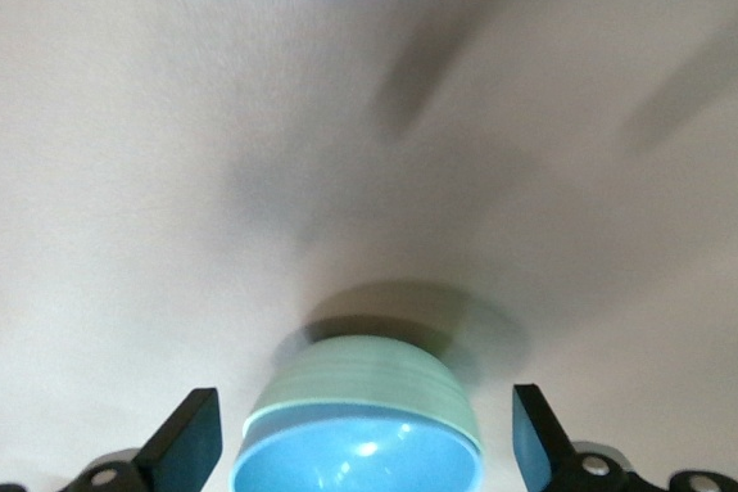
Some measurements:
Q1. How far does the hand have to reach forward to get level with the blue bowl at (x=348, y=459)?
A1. 0.149 m.

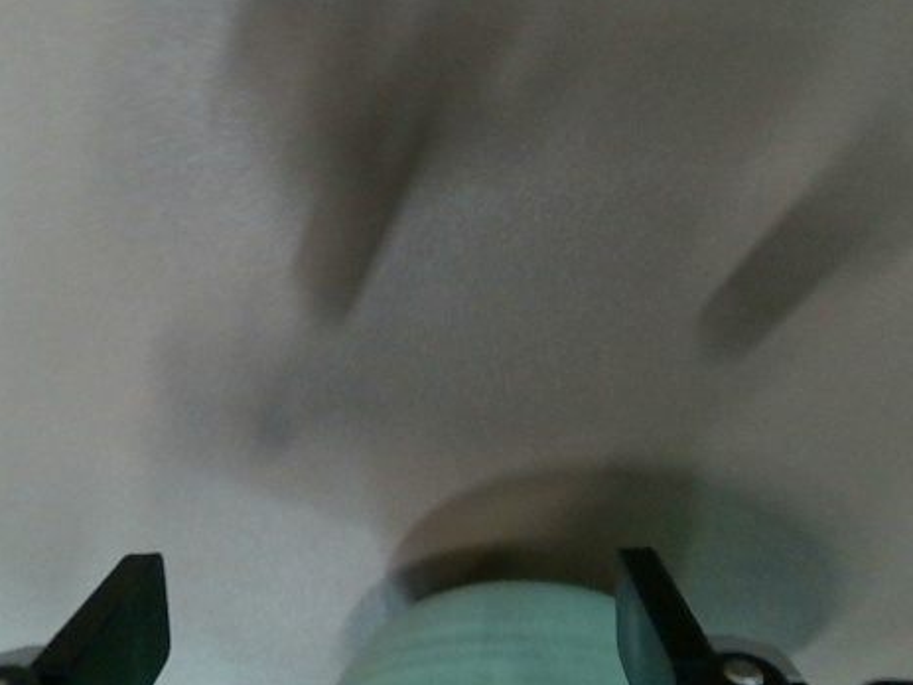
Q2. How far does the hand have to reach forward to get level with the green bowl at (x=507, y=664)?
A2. 0.018 m.

